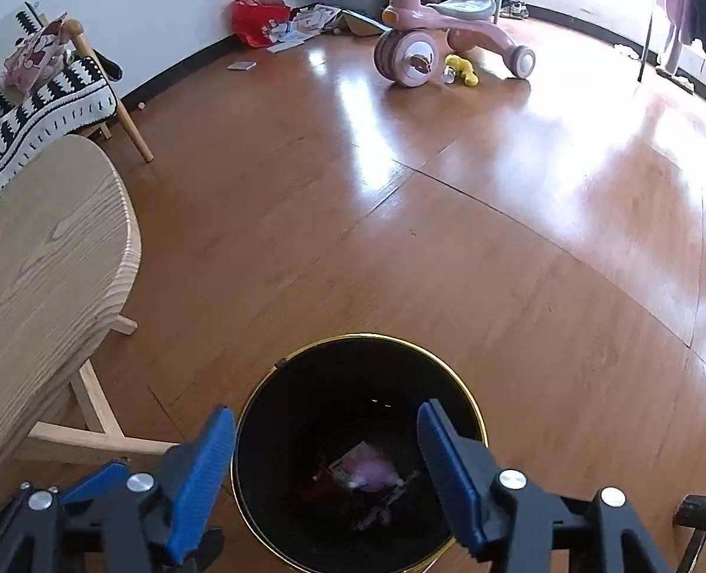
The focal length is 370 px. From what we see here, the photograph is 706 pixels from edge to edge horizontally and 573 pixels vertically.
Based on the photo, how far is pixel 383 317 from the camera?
66.5 cm

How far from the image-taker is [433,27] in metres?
0.994

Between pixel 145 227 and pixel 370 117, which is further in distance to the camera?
pixel 370 117

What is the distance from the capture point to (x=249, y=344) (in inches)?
26.21

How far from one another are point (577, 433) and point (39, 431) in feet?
2.489

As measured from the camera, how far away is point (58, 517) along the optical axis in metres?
0.047

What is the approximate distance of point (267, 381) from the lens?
350mm

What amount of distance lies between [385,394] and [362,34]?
1844 millimetres

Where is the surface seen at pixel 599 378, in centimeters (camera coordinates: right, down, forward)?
(45.8, 15.4, 54.2)

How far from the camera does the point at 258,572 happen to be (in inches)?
16.88

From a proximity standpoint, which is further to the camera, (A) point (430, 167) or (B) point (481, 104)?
(B) point (481, 104)

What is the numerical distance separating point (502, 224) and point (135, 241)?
2.408 ft

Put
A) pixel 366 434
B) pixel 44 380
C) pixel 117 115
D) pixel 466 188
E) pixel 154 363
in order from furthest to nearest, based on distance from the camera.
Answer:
1. pixel 117 115
2. pixel 466 188
3. pixel 154 363
4. pixel 366 434
5. pixel 44 380

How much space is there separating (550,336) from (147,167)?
52.61 inches

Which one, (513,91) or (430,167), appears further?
(513,91)

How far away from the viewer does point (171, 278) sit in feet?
2.587

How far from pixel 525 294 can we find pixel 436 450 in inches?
25.54

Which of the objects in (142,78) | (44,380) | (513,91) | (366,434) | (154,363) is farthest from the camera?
(142,78)

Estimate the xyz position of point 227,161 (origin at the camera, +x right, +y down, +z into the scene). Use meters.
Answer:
(-0.379, -0.394, 1.031)

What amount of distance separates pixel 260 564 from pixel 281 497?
197mm

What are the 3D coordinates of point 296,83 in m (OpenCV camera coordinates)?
(-0.214, -0.833, 1.303)

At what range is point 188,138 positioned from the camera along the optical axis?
1178 millimetres

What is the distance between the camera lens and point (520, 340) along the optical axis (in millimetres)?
606
